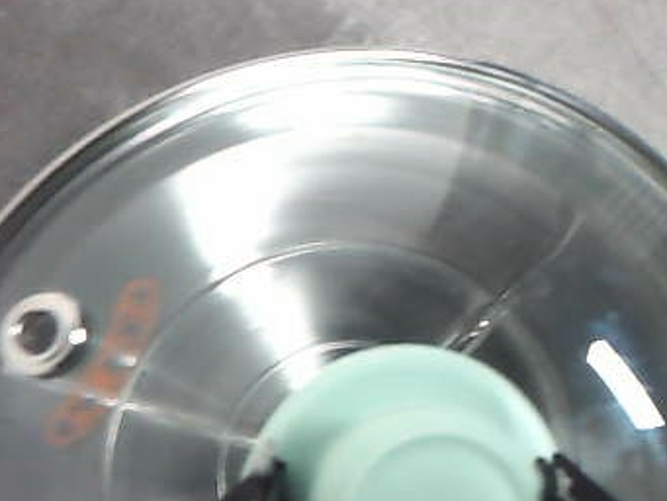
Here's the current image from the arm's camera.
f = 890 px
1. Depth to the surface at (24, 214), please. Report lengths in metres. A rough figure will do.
Around 0.16 metres.
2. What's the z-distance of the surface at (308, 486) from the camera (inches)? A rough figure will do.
It's roughly 4 inches from the lens.
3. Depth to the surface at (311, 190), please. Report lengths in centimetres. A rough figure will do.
I'd say 17 centimetres.
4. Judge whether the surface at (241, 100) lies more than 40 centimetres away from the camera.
no
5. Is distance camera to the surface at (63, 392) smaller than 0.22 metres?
yes
